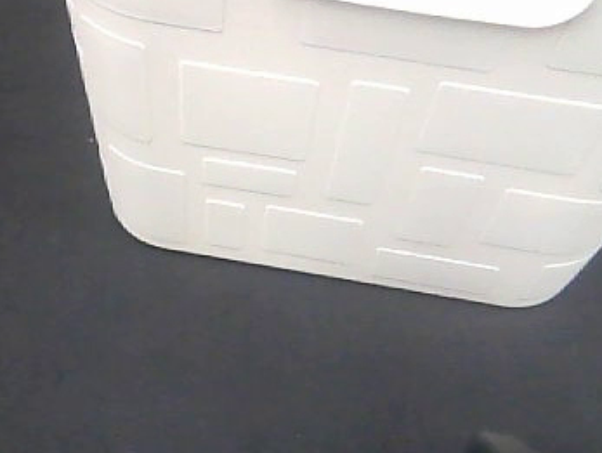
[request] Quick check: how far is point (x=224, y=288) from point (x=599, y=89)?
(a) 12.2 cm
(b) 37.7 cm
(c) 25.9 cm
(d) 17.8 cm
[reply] d
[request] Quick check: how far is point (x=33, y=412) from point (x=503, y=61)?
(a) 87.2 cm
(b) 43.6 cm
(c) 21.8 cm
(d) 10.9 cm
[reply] c
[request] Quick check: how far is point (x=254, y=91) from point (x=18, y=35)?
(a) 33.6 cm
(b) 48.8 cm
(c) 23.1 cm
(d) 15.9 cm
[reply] c
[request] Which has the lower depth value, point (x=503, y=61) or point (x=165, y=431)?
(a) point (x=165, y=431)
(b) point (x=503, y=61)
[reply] b
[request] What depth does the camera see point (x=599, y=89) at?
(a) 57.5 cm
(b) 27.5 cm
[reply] b
